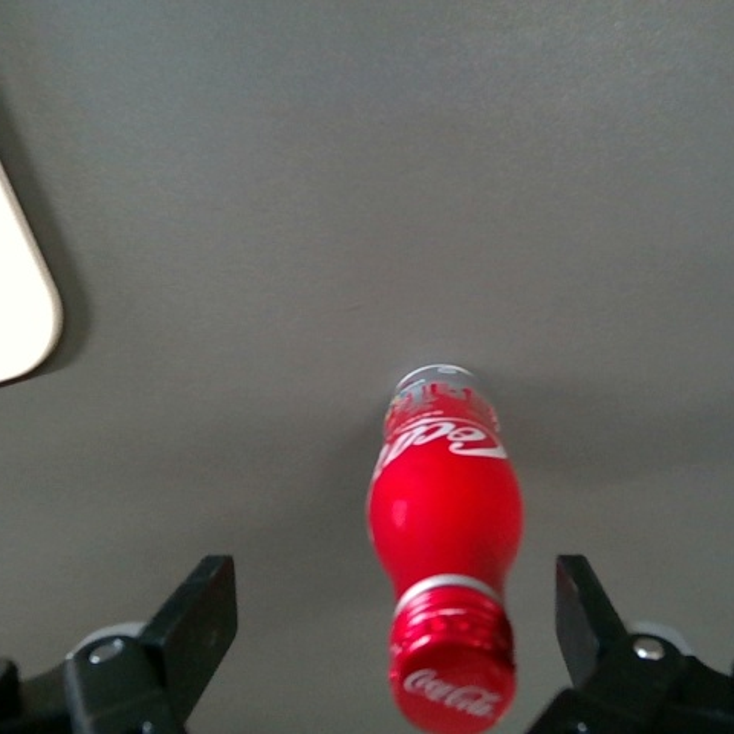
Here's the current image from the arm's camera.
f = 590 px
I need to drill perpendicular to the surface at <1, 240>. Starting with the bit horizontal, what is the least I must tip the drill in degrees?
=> 88
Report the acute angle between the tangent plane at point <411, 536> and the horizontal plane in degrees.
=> 74
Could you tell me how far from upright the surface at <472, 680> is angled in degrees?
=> 86
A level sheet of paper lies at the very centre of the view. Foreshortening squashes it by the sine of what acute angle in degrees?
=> 76
